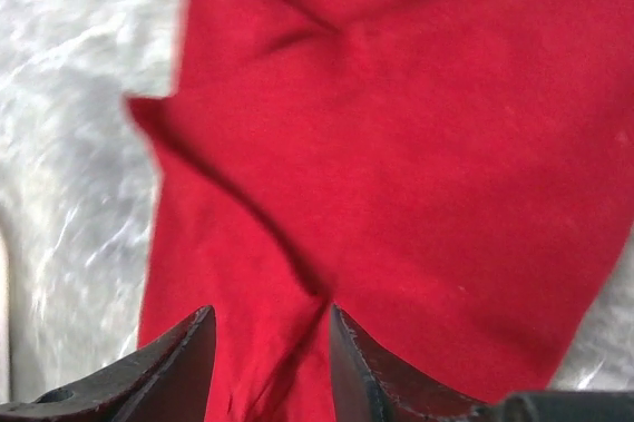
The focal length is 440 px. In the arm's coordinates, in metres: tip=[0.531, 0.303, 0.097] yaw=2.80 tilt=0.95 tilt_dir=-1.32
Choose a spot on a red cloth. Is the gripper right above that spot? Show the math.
Red cloth: at (415, 162)
Where the gripper would land: (363, 288)
Gap right in the picture ≈ 0.024 m
Gap up in the picture ≈ 0.054 m
Picture right, in the arm's axes = (cos(yaw), sin(yaw)) = (cos(2.80), sin(2.80)) = (-0.942, 0.335)
Picture up, in the arm's axes = (-sin(yaw), cos(yaw)) = (-0.335, -0.942)
Move = gap right × picture right + gap up × picture up = 0.024 × (-0.942, 0.335) + 0.054 × (-0.335, -0.942) = (-0.041, -0.043) m
Goal = tip + move = (0.531, 0.303) + (-0.041, -0.043) = (0.490, 0.260) m
Length of the move = √((-0.041)² + (-0.043)²) = 0.059 m
Lined up (within 0.02 m)? 0.059 ≥ 0.02, so no
